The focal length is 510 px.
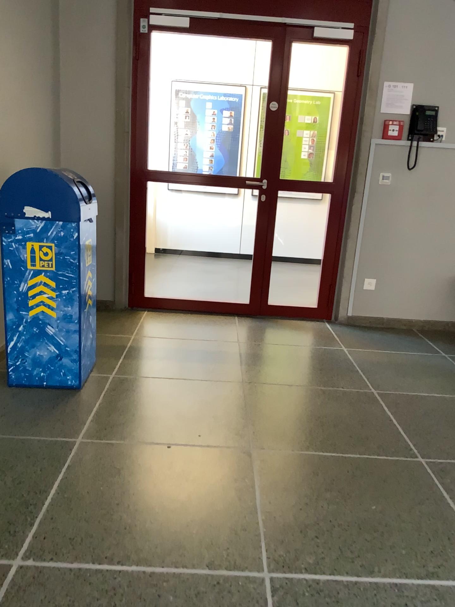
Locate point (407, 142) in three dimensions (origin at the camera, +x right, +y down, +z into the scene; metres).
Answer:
(1.33, -1.13, 3.71)

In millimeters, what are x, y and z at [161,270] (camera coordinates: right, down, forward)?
(-623, -252, 4820)

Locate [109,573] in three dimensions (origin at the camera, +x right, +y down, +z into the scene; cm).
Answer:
(-33, 78, 143)

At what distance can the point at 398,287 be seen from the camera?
4023mm

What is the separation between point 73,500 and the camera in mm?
1729

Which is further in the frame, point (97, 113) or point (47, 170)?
point (97, 113)

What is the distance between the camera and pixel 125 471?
6.23ft

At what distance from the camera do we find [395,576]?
4.91ft

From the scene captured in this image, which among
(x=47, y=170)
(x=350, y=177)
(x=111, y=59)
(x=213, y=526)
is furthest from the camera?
(x=350, y=177)

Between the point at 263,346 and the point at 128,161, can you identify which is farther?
the point at 128,161

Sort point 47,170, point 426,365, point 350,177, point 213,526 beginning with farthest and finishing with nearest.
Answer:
point 350,177 → point 426,365 → point 47,170 → point 213,526

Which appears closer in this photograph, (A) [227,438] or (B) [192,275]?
(A) [227,438]

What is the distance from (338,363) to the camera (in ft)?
10.4

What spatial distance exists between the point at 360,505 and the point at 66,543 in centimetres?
100

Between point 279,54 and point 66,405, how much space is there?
2836 mm

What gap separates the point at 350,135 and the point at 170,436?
266cm

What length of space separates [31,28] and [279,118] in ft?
5.78

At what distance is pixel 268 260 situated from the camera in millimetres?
4055

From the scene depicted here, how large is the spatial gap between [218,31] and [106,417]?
2.80 meters

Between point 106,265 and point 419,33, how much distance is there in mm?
2834

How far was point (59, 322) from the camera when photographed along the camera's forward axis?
97.7 inches

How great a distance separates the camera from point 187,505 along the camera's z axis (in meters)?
1.74

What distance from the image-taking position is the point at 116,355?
3.04m
